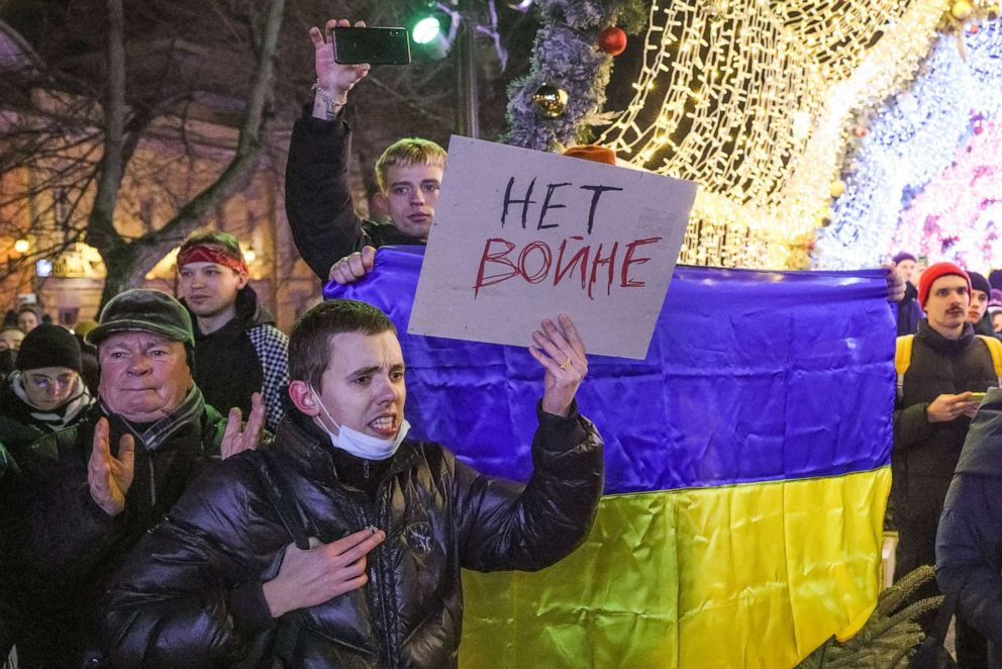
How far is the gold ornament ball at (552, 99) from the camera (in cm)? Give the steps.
Endpoints: (550, 84), (550, 119)
Actual size ≈ 14.4 cm
Apparent size = 119 − 84 = 35 px
Focal length ≈ 960 px
Depth = focal length × actual size ÷ apparent size = 960 × 14.4 ÷ 35 = 395.0 cm
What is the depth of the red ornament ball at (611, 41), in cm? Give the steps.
Endpoints: (613, 26), (613, 56)
Actual size ≈ 12.6 cm
Apparent size = 56 − 26 = 30 px
Depth = focal length × actual size ÷ apparent size = 960 × 12.6 ÷ 30 = 403.2 cm
